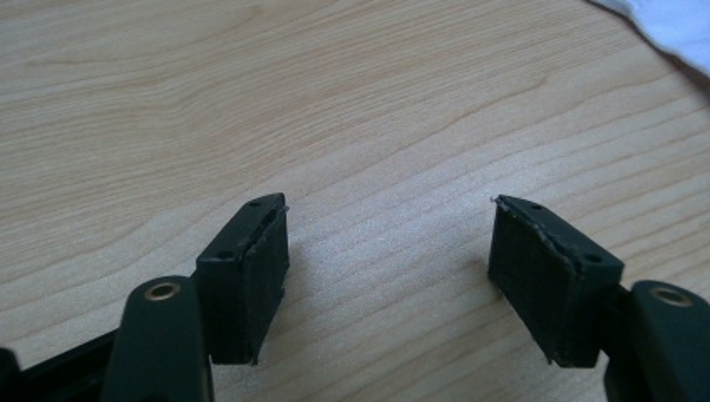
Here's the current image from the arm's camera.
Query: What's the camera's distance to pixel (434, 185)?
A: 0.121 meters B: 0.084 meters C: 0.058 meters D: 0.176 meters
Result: A
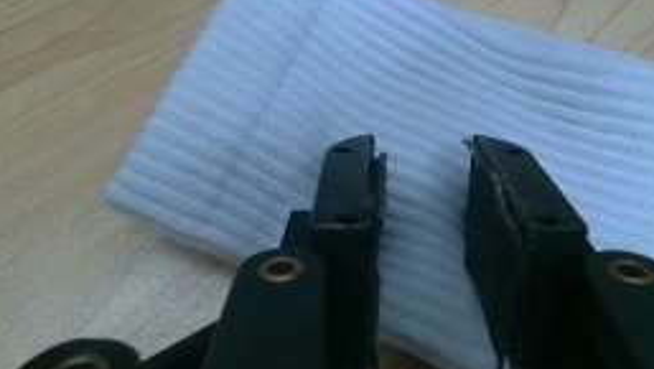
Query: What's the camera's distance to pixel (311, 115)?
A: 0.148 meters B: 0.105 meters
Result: B
